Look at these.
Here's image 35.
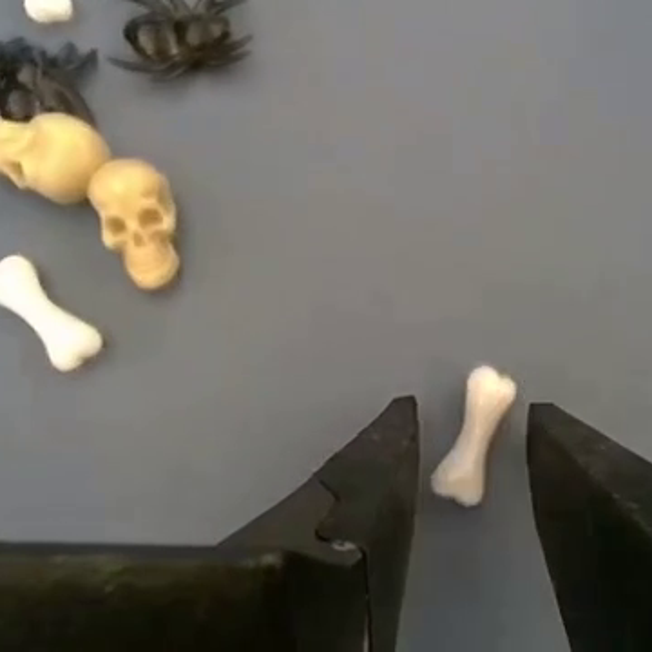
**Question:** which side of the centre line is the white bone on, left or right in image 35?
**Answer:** left

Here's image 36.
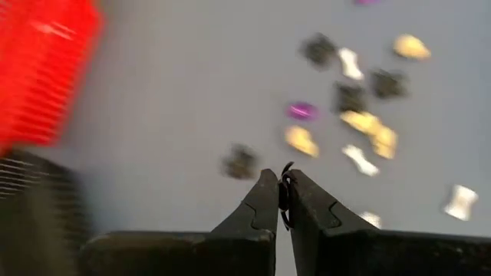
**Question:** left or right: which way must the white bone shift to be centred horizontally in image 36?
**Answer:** left

